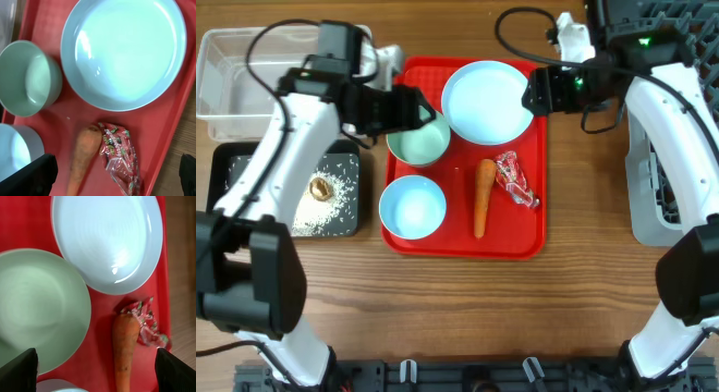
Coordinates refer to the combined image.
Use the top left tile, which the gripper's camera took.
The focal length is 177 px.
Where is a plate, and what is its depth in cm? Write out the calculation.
Position in the image: (124, 49)
Edges: (60, 55), (184, 55)
Apparent size = 184 − 60 = 124 px
True size ≈ 18.5 cm
Distance = focal length × true size ÷ apparent size = 177 × 18.5 ÷ 124 = 26.4 cm
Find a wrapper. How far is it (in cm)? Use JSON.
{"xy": [119, 158], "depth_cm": 26.6}
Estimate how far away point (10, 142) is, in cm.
34.9
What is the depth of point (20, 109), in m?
0.302
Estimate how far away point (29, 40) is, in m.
0.321
